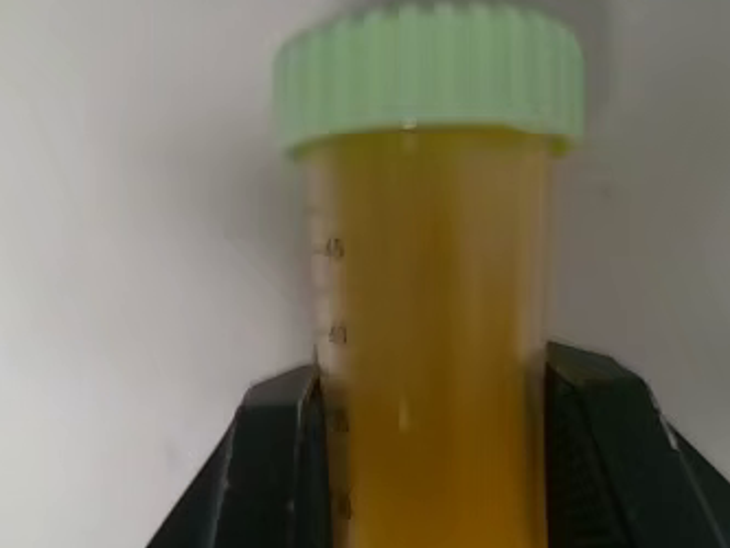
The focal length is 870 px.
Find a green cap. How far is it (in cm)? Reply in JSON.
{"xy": [415, 64], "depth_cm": 7.9}
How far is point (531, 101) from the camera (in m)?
0.082
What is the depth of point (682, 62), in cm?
10.7
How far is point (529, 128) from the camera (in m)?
0.082
